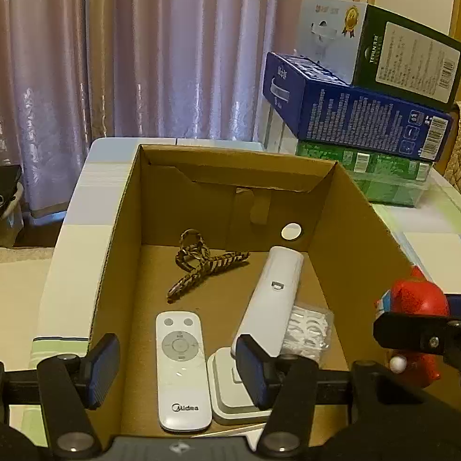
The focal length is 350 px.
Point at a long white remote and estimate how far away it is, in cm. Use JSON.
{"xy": [181, 359], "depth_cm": 28.8}
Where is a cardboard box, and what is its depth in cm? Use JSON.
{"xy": [379, 51], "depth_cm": 36.4}
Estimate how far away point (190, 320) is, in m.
0.320
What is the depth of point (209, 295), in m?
0.365
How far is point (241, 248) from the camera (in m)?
0.417
